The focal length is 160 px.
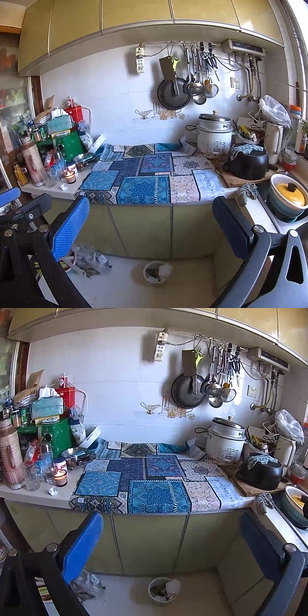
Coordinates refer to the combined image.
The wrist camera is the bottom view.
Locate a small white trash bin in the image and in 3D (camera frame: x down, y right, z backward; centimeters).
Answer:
(162, 591), at (77.1, 2.8, -75.9)

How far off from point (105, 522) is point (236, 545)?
710 mm

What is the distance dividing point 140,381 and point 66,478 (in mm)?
680

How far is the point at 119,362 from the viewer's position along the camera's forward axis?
85.3 centimetres

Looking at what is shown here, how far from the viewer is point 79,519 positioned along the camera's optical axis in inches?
25.03

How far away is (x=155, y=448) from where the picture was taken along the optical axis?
3.563 feet

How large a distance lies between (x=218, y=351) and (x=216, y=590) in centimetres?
158.2

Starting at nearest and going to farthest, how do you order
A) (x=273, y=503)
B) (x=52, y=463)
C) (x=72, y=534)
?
1. (x=72, y=534)
2. (x=273, y=503)
3. (x=52, y=463)

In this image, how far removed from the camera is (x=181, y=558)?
83.6cm

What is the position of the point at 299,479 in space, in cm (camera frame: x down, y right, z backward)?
(11.0, 92.8, -74.8)

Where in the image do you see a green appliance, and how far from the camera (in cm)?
(56, 435), 73.1 cm

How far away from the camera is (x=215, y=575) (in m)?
0.939

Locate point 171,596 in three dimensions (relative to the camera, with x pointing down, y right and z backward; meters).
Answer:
(0.795, 0.079, -0.732)

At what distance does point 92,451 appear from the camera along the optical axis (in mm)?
875

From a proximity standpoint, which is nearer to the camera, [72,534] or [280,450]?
[72,534]

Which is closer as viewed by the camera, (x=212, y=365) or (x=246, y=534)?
(x=246, y=534)

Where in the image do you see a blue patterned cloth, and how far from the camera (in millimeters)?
(150, 483), 740 millimeters

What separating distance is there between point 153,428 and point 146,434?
0.056 metres

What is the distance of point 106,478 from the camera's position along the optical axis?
750 millimetres

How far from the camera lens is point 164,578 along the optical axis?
0.813 meters

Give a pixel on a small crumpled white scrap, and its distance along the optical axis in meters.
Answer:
[54, 491], 0.597 meters
